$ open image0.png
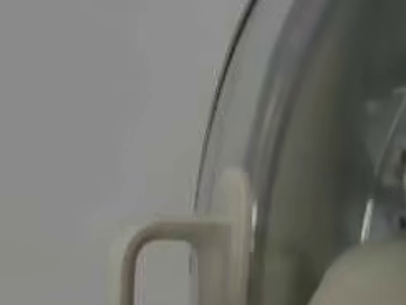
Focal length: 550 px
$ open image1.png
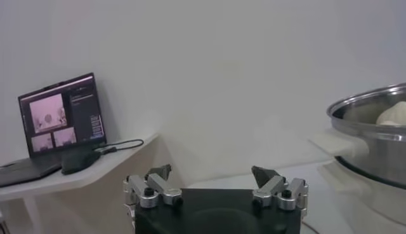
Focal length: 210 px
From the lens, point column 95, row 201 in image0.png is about forty-nine centimetres away.
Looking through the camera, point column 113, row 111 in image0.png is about forty-nine centimetres away.
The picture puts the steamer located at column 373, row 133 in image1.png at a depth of twenty-five centimetres.
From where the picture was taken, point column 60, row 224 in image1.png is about ninety-one centimetres away.
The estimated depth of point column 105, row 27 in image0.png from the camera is forty-eight centimetres.
